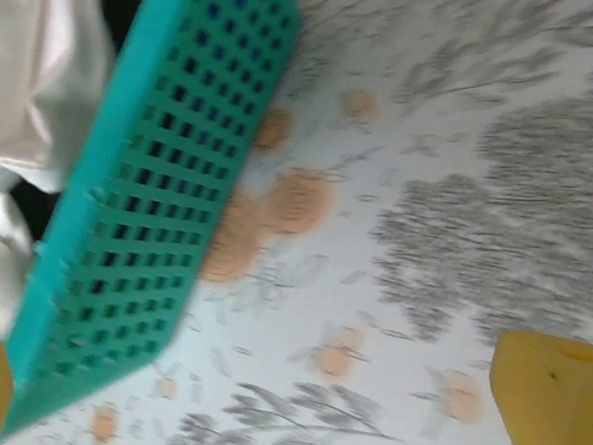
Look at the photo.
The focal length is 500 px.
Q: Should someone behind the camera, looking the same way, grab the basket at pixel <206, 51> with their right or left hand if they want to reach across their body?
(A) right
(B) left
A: (A) right
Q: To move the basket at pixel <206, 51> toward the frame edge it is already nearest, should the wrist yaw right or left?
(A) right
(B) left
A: (A) right
